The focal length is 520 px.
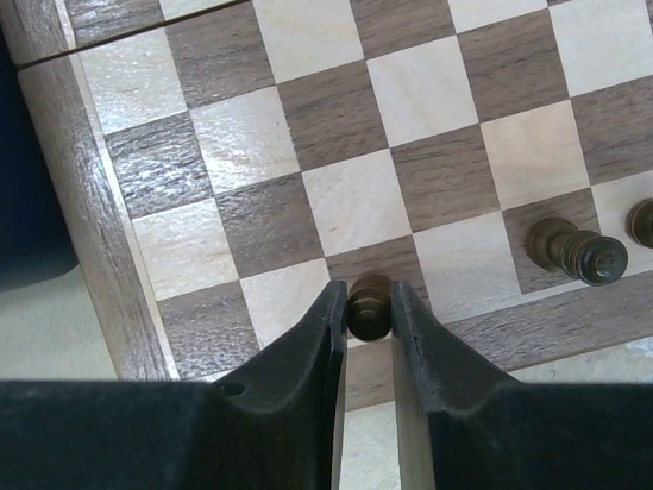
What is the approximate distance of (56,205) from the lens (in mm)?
188

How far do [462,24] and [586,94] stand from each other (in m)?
0.047

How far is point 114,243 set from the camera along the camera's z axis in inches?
7.29

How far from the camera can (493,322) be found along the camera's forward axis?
173 mm

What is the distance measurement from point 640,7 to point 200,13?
0.143 metres

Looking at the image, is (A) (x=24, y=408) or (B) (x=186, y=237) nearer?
(A) (x=24, y=408)

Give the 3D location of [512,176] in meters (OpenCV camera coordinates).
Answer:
(0.062, -0.023, 0.166)

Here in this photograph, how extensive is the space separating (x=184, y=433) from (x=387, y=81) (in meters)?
0.152

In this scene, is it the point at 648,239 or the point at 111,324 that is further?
the point at 111,324

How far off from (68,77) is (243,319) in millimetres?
100

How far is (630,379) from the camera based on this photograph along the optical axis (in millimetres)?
193

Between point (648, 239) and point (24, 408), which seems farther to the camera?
point (648, 239)

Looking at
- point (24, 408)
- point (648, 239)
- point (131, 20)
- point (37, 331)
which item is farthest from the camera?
point (37, 331)

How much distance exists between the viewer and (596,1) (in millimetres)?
157

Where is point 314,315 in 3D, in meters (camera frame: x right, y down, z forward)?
(-0.002, 0.015, 0.113)

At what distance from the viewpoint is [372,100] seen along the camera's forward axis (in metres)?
0.169

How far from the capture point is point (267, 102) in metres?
0.173

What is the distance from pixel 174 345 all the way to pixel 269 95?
0.092 meters

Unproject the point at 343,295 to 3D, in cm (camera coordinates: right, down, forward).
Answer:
(0.5, 1.3, 13.2)

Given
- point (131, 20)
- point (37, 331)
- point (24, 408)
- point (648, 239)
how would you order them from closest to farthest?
point (24, 408) → point (648, 239) → point (131, 20) → point (37, 331)

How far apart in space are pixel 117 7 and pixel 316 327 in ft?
0.446

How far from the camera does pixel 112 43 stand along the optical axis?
17.7cm

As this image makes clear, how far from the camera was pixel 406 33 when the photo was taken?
0.542 ft
